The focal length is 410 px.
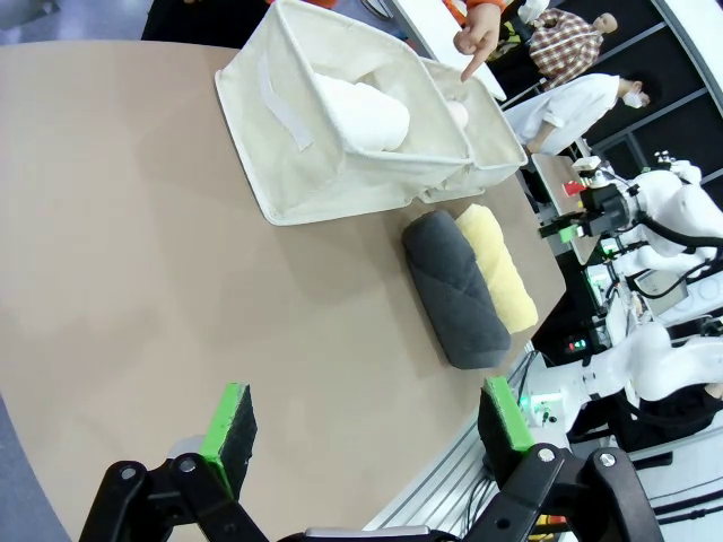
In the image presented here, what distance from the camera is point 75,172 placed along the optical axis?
0.950ft

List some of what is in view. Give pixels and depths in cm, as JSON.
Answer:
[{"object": "bare table", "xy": [170, 281], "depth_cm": 32.7}]

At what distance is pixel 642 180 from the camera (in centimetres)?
65.6

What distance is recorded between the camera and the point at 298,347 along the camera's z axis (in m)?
0.397

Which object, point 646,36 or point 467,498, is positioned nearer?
point 467,498

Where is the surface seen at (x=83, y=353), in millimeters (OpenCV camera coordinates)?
(-207, 57, 254)

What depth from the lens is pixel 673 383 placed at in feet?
2.299

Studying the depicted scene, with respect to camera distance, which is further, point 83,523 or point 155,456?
point 155,456

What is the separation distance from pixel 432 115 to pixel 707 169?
4224mm

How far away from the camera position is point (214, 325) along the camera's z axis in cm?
34.2

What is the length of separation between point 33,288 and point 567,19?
12.205 ft

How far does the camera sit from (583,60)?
263.4 centimetres

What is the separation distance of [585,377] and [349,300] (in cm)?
74.0

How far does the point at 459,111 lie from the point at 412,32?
1.642ft

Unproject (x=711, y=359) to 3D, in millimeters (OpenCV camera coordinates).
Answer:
(767, 181, 647)

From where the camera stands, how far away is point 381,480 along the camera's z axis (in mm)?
401

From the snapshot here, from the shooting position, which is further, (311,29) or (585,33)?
(585,33)

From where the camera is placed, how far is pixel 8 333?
0.216m
